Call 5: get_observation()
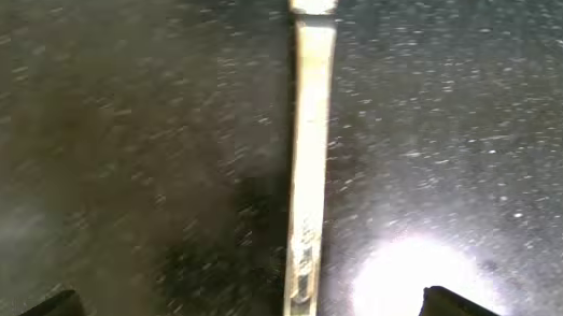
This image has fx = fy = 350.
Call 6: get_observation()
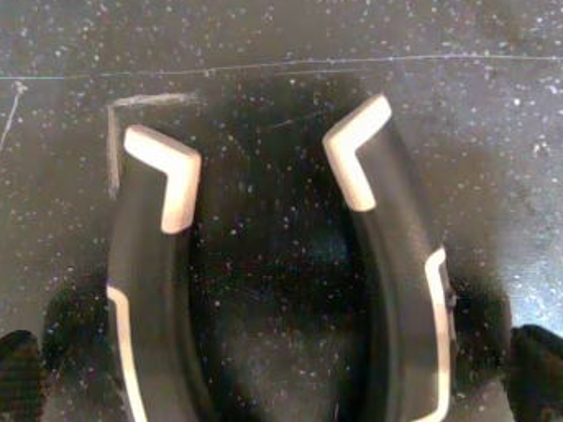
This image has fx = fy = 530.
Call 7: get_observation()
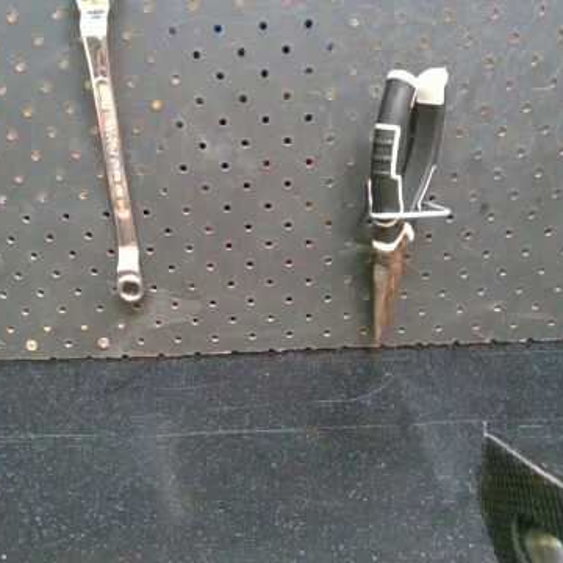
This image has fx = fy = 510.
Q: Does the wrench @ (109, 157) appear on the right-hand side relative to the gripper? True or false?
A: false
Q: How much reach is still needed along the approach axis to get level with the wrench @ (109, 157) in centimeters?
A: The wrench @ (109, 157): 23.4 centimetres.
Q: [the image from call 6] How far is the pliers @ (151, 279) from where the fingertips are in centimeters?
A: That's about 2.8 centimetres.
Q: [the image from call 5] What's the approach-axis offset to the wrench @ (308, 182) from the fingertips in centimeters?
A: Estimated 6.3 centimetres.
